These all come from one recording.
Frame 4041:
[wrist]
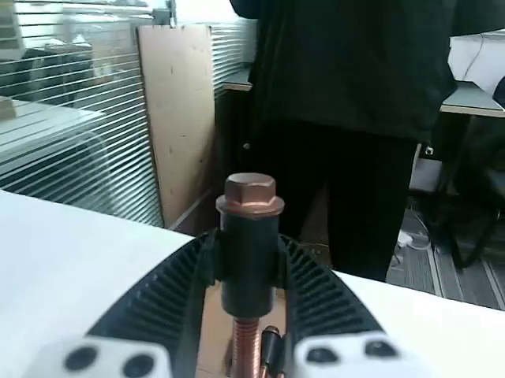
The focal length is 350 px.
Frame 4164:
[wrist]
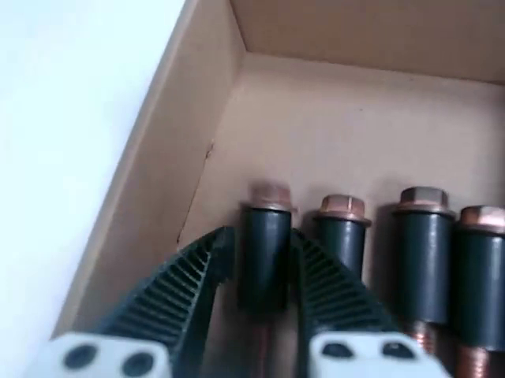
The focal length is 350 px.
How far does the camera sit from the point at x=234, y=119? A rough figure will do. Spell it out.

Seventeen centimetres

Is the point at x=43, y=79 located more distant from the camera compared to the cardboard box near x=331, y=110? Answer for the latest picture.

Yes

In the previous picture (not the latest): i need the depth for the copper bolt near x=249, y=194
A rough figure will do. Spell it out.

Twelve centimetres

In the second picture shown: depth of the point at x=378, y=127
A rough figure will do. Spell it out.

Sixteen centimetres

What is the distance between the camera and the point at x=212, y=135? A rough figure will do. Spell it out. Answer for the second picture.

Seventeen centimetres

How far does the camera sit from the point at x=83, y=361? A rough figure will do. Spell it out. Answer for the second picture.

Seven centimetres

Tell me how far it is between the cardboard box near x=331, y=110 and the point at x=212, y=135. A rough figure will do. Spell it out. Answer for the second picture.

Six centimetres

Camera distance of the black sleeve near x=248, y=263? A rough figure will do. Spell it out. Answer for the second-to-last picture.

Thirteen centimetres

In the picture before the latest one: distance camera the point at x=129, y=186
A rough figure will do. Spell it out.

One hundred thirteen centimetres

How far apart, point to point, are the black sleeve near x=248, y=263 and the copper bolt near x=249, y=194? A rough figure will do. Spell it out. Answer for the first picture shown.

Three centimetres

